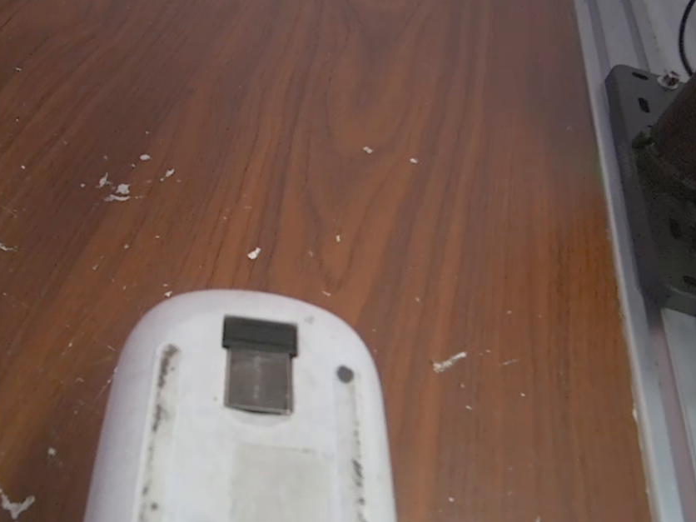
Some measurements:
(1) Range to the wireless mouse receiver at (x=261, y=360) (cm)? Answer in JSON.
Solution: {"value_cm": 11.3}
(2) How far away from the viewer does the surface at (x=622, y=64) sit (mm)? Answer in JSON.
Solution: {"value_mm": 419}
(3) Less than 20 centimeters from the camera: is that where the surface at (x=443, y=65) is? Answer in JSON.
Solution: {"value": false}
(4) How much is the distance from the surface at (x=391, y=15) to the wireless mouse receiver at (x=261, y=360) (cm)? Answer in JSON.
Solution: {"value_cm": 34.5}
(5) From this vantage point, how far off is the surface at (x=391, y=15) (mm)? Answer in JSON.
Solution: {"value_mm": 410}
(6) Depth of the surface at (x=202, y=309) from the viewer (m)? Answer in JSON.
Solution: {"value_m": 0.118}
